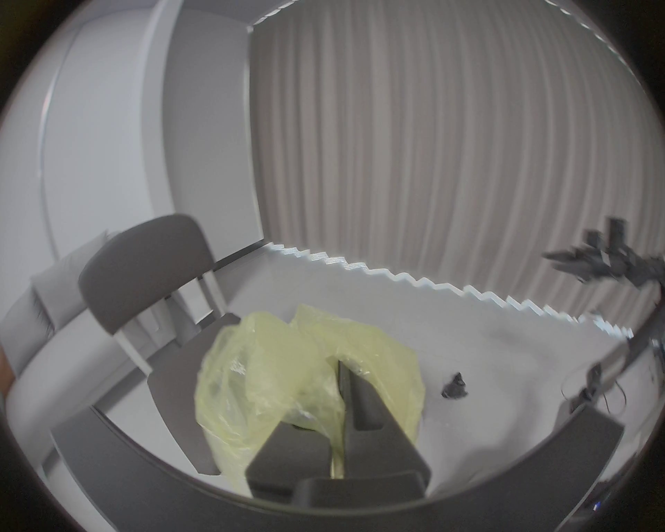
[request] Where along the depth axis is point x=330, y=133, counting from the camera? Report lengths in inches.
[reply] 49.2 in
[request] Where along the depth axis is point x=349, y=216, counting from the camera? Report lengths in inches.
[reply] 57.9 in
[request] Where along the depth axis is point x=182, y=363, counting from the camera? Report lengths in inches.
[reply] 14.8 in
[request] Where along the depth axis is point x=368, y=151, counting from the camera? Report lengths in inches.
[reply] 46.4 in
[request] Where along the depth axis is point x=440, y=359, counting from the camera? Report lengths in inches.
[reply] 32.4 in
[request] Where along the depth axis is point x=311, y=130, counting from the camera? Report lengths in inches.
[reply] 51.1 in
